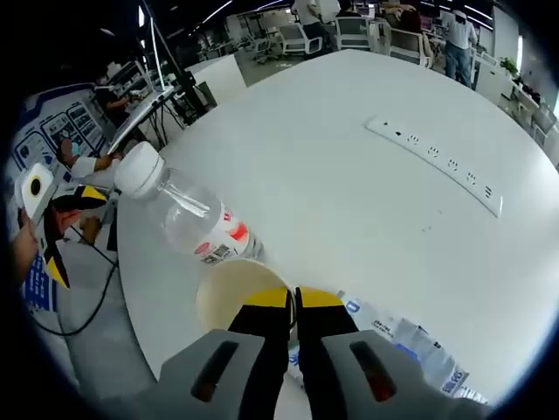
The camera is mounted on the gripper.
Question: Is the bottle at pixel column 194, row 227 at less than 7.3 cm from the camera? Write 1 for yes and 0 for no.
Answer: 0

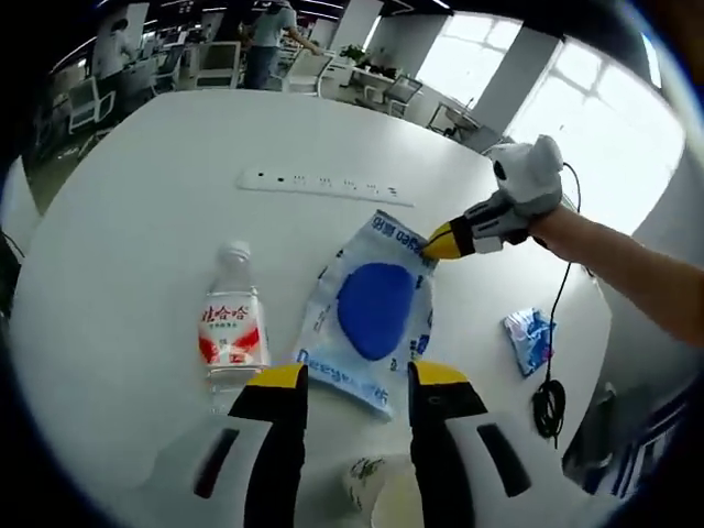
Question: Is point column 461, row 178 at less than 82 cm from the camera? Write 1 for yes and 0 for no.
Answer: 1

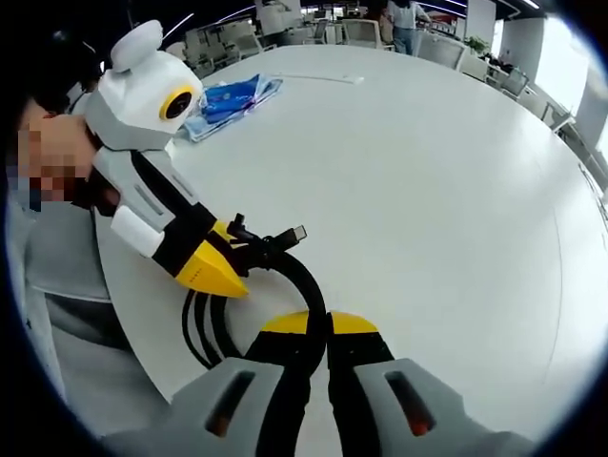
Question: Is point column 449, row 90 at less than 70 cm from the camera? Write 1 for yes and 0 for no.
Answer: 1

